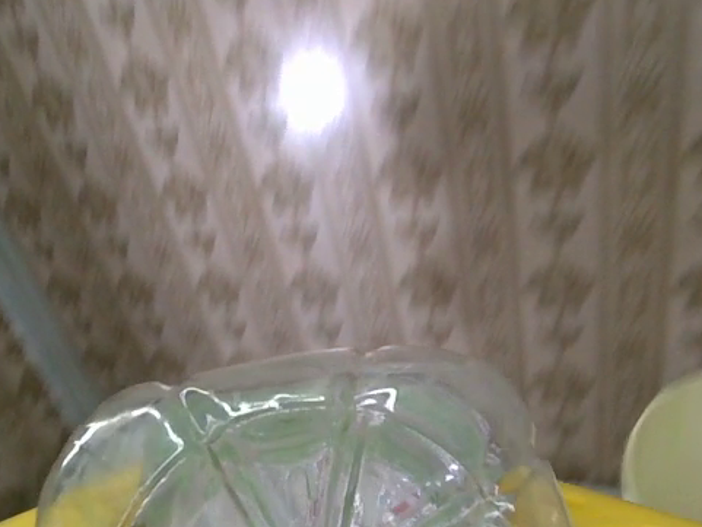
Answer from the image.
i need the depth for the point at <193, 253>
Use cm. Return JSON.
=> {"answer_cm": 74.0}
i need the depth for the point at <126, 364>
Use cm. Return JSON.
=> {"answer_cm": 90.8}
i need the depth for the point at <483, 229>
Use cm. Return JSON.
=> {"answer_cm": 59.8}
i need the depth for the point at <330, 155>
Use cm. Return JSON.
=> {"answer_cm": 60.9}
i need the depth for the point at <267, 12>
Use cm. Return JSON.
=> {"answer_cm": 55.2}
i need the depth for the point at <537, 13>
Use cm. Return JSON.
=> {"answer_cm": 48.4}
